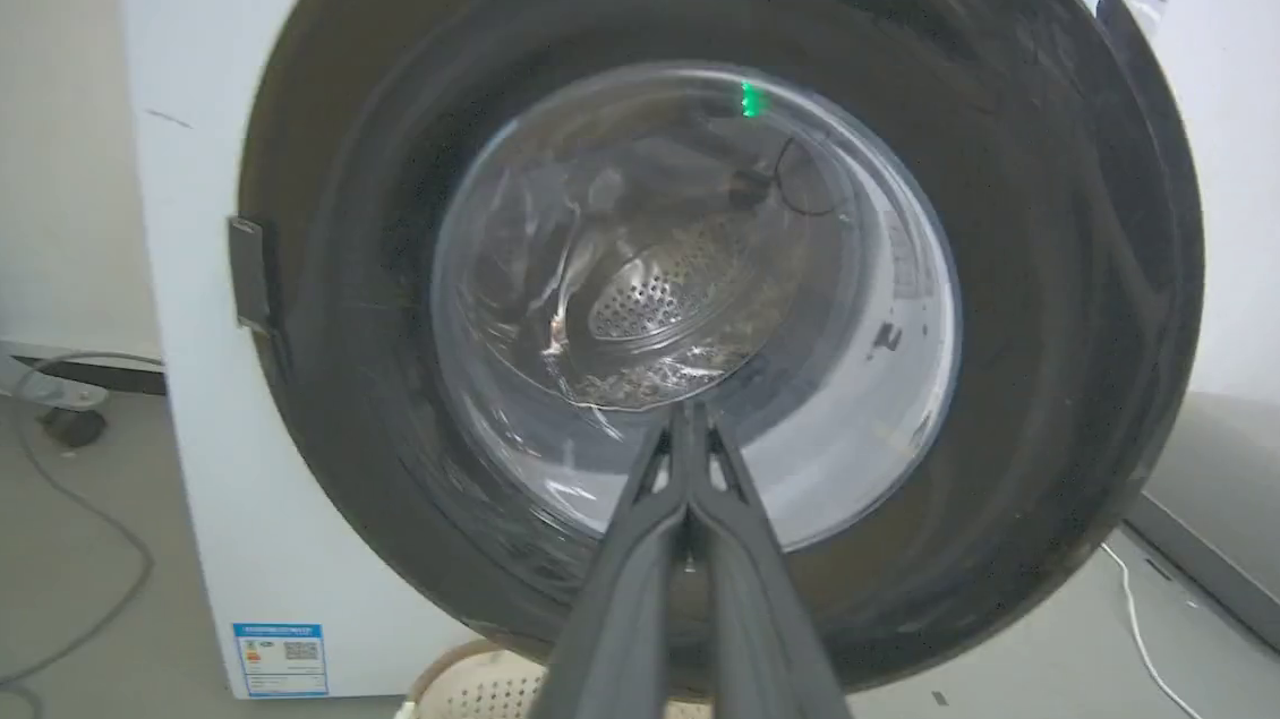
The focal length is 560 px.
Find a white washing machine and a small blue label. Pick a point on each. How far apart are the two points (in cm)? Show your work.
White washing machine: pixel (283, 96), depth ≈ 26.5 cm
Small blue label: pixel (279, 648), depth ≈ 48.3 cm
Gap in the image plane ≈ 41.6 cm
Depth gap = 48.3 − 26.5 = 21.8 cm
Total distance = √(gap in the image plane² + depth gap²) = √(41.6² + 21.8²) = 47.0 cm
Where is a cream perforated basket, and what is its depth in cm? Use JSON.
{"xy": [480, 682], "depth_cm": 49.8}
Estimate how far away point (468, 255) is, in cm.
37.8
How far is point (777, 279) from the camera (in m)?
0.45
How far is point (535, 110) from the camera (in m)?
0.33
